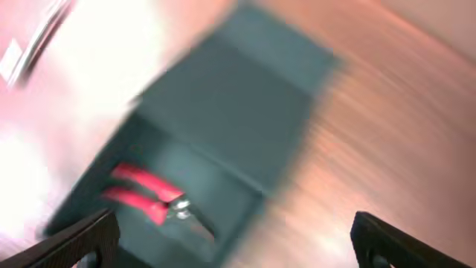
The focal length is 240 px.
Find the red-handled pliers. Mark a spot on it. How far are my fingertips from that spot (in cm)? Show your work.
Where the fingertips would meet: at (235, 221), depth ≈ 9.5 cm
Red-handled pliers: at (175, 207), depth ≈ 33.4 cm
Forward = object depth - fingertip depth = 33.4 - 9.5 = 23.9 cm
Right of the fingertips ≈ -8.3 cm
Down from the fingertips ≈ 6.8 cm
Straight-line distance = sqrt(forward^2 + right^2 + down^2) = sqrt(23.9^2 + (-8.3)^2 + 6.8^2) = 26.2 cm
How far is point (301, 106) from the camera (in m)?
0.323
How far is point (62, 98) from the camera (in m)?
0.335
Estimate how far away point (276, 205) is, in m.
0.343
